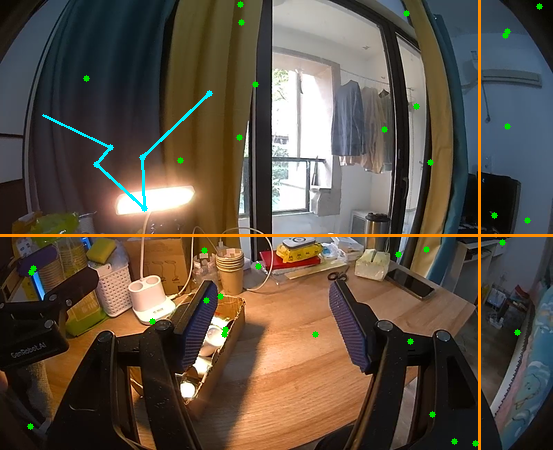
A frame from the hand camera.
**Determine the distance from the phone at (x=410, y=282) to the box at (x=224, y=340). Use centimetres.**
Approximately 52.8 centimeters.

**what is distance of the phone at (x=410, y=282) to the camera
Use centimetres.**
It's roughly 51.9 centimeters from the lens.

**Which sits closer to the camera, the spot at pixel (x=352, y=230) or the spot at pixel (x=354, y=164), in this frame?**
The spot at pixel (x=354, y=164), it seems.

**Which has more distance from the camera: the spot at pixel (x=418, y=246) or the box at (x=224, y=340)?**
It's the spot at pixel (x=418, y=246).

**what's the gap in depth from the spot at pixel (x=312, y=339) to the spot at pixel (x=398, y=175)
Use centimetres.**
65.0 centimeters farther.

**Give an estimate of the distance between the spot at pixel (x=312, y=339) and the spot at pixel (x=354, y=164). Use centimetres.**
The distance is about 174.7 centimeters.

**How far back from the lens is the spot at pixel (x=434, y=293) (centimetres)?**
Around 45.8 centimeters.

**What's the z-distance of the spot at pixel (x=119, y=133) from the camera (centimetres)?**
It's about 43.7 centimeters away.

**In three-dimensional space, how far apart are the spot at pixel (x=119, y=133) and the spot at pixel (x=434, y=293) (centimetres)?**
roughly 99.9 centimeters

